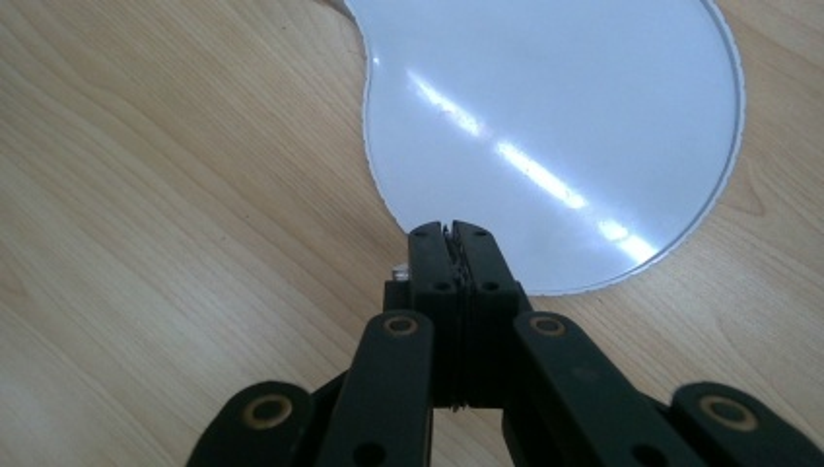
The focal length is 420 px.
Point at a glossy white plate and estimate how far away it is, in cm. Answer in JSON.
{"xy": [552, 107], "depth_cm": 19.7}
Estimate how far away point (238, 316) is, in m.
0.230
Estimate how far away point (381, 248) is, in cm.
21.8
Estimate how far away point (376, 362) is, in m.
0.063
